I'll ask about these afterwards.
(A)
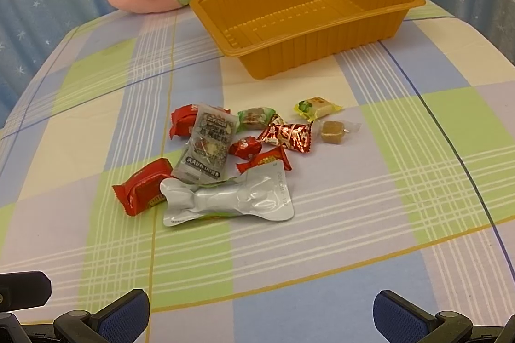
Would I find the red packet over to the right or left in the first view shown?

left

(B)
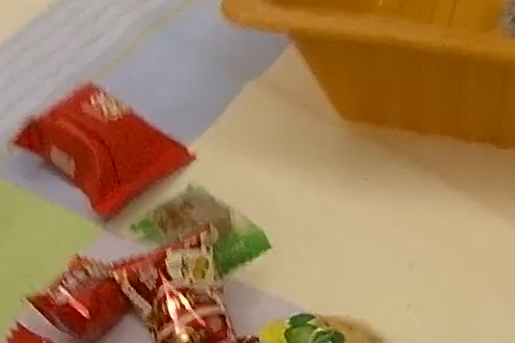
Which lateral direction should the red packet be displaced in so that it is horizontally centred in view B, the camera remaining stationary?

right

